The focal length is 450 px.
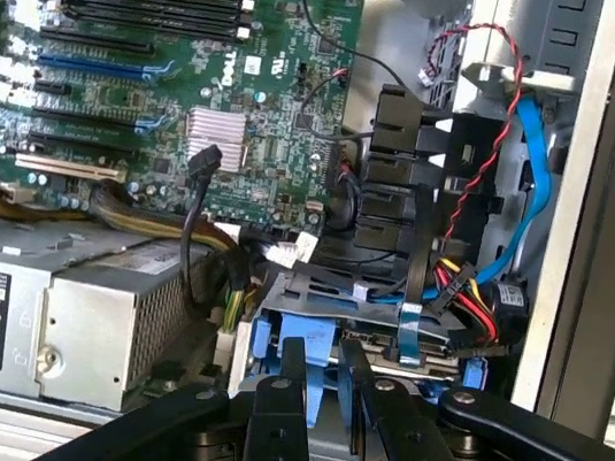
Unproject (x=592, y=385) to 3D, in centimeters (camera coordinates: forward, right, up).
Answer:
(20.5, 12.7, -6.9)

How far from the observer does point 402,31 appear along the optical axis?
35.4 cm

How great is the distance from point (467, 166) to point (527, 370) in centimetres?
11.6

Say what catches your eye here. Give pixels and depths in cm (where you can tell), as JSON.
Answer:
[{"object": "disk", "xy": [316, 299], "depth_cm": 26.1}, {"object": "motherboard", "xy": [208, 86], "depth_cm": 35.2}, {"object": "red-and-black wire", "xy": [497, 147]}, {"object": "power supply", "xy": [94, 316], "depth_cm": 21.9}, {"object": "blue cable", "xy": [540, 176]}]

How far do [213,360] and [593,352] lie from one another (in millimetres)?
216

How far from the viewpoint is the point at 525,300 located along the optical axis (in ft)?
0.771

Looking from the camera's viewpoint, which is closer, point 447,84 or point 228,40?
point 447,84

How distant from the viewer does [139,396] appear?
0.798ft

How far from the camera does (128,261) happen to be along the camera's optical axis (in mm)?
273

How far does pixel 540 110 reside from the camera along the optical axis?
0.718 feet

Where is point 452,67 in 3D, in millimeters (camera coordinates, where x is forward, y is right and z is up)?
(287, 91, 103)

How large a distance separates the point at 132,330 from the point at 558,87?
0.227 meters

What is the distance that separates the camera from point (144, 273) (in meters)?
0.253

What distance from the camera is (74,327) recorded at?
220mm

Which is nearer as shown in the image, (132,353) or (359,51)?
(132,353)

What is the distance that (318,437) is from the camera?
0.240 m

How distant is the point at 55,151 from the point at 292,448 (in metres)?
0.359

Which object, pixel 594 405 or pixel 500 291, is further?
pixel 500 291
